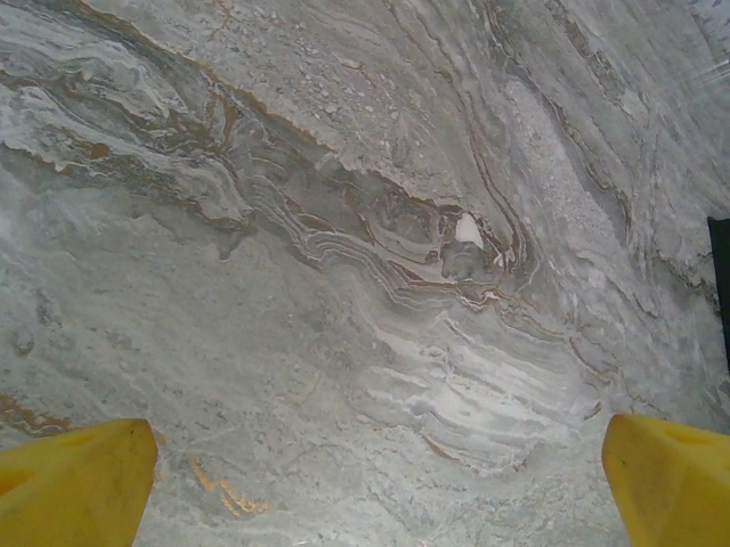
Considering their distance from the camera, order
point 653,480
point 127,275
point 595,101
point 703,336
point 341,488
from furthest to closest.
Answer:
point 703,336
point 595,101
point 341,488
point 127,275
point 653,480

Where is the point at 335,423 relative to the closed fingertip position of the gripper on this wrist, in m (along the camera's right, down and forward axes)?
(-0.015, 0.024, 0.083)

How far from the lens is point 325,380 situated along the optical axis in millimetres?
176

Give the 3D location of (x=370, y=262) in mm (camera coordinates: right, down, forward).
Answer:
(0, -5, 199)

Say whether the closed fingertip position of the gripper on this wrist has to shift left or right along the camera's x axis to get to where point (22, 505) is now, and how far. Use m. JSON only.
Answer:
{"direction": "left", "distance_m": 0.049}

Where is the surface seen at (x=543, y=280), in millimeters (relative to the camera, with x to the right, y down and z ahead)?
(107, 4, 276)

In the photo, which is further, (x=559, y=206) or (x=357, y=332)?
(x=559, y=206)

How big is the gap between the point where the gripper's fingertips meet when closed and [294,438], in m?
0.082

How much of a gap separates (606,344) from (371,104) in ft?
0.748

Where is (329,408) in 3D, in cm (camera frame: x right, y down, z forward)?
(-1.6, 5.2, 17.5)

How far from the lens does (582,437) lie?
0.892 feet

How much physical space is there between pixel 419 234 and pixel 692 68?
21.59 inches

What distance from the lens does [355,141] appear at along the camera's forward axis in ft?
0.677

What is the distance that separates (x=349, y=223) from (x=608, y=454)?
13.4cm

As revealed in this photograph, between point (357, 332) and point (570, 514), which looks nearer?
point (357, 332)

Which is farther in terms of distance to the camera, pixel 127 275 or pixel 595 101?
pixel 595 101

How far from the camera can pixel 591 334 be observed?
299mm

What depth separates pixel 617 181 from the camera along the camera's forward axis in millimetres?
364

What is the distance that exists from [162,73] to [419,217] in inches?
4.92

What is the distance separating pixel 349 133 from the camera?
205mm

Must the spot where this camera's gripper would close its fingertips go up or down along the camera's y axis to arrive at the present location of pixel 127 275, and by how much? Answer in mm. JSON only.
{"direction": "up", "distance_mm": 35}

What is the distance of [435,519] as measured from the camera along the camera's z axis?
196 mm

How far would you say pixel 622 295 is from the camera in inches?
13.13

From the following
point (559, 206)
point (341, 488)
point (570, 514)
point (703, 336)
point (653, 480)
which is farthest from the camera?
point (703, 336)

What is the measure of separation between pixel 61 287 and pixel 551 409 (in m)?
0.246

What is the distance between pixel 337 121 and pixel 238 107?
46 mm

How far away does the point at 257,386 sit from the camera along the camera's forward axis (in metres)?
0.160
